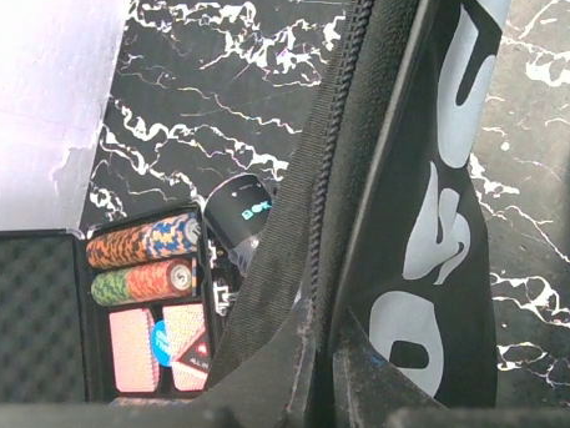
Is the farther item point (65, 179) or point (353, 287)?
point (65, 179)

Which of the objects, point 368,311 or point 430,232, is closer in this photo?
point 368,311

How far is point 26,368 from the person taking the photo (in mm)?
624

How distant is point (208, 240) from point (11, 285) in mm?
265

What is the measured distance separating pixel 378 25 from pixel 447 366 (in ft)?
0.39

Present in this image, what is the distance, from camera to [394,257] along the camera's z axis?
13.9 cm

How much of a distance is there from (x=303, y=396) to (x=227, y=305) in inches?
17.41

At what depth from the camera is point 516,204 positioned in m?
0.38

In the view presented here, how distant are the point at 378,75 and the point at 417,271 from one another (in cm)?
6.2

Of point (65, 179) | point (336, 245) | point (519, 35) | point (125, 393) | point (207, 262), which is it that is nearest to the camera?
point (336, 245)

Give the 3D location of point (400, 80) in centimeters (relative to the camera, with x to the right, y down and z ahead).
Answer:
(2.5, -2.9, 11.6)

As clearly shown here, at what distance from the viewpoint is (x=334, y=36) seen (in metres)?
0.49

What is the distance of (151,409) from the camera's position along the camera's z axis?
0.03m

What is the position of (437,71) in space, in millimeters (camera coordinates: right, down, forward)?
(39, -36, 137)

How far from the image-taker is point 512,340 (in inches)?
14.84

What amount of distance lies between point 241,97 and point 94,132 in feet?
0.84

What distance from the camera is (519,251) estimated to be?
14.86 inches

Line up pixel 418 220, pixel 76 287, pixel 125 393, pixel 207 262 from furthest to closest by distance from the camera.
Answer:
1. pixel 76 287
2. pixel 125 393
3. pixel 207 262
4. pixel 418 220

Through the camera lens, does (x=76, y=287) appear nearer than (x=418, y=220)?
No

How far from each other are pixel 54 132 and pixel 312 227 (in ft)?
2.12

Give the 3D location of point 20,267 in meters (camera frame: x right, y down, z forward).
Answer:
(-0.301, 0.063, 0.643)

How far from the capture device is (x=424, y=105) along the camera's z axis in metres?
0.14

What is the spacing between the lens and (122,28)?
27.53 inches
